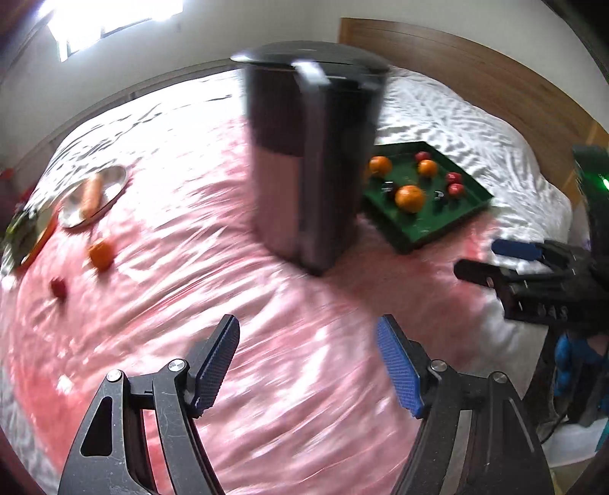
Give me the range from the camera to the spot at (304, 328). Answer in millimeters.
211 mm
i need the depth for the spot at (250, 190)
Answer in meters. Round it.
0.34 m
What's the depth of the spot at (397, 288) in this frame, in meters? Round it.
0.24 m
